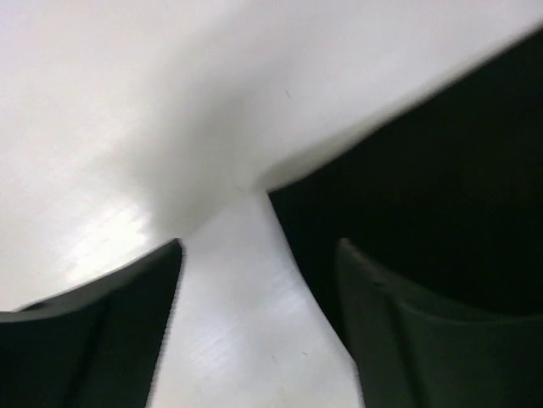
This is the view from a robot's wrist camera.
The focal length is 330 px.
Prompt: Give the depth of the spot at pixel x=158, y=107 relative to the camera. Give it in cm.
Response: Close to 19.1 cm.

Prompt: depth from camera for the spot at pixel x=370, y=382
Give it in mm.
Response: About 101 mm.

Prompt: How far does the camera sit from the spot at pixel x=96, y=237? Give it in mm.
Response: Roughly 195 mm from the viewpoint.

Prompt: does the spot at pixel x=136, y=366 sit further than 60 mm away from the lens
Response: Yes.

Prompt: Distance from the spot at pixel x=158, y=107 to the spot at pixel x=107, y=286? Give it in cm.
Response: approx 12.8 cm

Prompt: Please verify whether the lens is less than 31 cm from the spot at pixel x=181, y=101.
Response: Yes.

